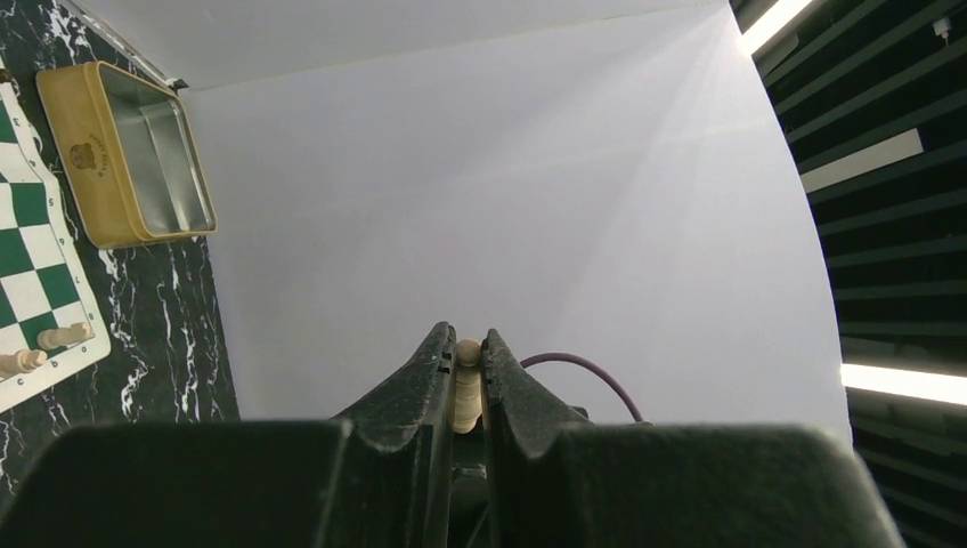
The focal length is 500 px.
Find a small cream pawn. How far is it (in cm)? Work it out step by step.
Location: (58, 337)
Opposite edges: (38, 342), (91, 330)
Span in the image = sqrt((91 - 38)**2 + (342 - 330)**2) = 54 px
Real span ~ 4.3 cm
Depth = focal length * real span / span in the image = 500 * 4.3 / 54 = 39.8 cm
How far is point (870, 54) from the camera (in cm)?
161.8
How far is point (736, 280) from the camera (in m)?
0.835
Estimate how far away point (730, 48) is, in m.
0.882
